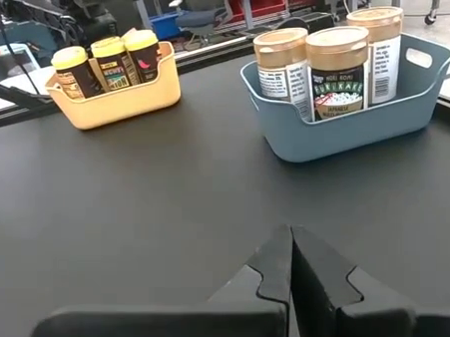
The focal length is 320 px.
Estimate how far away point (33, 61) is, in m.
2.304
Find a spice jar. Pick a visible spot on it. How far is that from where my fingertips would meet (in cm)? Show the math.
Where the fingertips would meet: at (293, 235), depth ≈ 10.9 cm
Spice jar: at (336, 45), depth ≈ 28.4 cm
Ahead = object depth − fingertip depth = 28.4 − 10.9 = 17.5 cm
Right of the fingertips ≈ 5.5 cm
Down from the fingertips ≈ -13.8 cm
Straight-line distance = √(ahead² + right² + down²) = √(17.5² + 5.5² + (-13.8)²) = 23.0 cm
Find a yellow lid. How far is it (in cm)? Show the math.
Position in the image: (71, 56)
Opposite edges: (51, 63), (85, 52)
Size in the image = √((85 − 51)² + (63 − 52)²) = 36 px
Physical size ≈ 5.0 cm
Distance from the camera = focal length × physical size / size in the image = 320 × 5.0 / 36 = 44.4 cm
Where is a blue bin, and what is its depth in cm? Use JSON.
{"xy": [164, 23], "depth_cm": 353.9}
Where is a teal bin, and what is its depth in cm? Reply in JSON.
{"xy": [303, 141], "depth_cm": 31.7}
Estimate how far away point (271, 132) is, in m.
0.328
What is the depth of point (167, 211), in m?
0.317
